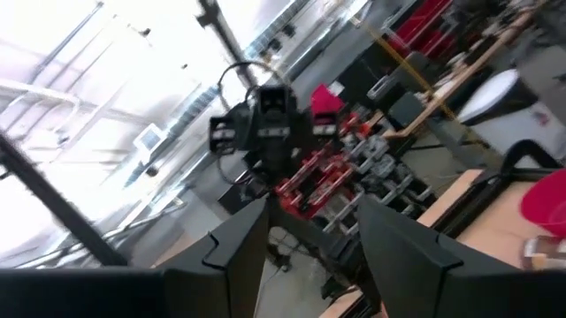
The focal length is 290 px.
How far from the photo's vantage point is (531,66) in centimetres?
328.1

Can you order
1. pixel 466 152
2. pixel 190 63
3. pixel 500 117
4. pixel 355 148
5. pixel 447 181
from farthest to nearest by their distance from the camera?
1. pixel 190 63
2. pixel 447 181
3. pixel 466 152
4. pixel 355 148
5. pixel 500 117

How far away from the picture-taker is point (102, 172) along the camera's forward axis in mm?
4002

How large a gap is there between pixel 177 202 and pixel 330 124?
4932 mm

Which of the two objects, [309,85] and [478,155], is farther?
[309,85]

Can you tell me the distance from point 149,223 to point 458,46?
492.5 centimetres

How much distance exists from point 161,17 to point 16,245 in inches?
129.16

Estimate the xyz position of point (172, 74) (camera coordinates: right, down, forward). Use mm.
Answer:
(-1399, -1086, 3574)

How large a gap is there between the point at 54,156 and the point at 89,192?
45.07 inches

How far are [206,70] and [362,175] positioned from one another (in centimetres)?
281.1

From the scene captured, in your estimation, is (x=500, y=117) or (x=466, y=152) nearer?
(x=500, y=117)

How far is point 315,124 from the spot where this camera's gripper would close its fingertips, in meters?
0.307

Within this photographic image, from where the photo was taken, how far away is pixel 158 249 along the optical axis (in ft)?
15.993

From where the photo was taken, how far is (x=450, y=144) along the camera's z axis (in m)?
2.436

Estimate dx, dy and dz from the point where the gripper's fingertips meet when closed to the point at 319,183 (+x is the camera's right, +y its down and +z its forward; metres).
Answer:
(0.276, 0.162, 2.209)

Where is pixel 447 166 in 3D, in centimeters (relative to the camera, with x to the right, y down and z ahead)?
(173.9, 5.8, 303.7)

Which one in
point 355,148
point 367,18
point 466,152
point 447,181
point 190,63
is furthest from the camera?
point 367,18

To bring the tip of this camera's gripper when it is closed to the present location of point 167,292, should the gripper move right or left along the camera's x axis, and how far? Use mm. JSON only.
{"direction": "left", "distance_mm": 25}

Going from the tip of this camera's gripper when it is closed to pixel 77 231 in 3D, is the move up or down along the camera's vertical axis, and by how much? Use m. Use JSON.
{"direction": "down", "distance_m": 0.134}

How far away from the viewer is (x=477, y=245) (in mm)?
526

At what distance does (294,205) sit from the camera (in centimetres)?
235.5

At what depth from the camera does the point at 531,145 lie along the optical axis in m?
0.578

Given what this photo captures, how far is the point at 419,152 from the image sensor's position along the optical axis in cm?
413.4

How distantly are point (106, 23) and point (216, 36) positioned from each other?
1.038 m

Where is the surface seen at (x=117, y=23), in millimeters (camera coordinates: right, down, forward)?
(-1478, -1219, 2501)

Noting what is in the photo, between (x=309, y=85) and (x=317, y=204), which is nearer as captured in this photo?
(x=317, y=204)

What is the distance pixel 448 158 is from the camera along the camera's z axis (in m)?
3.157
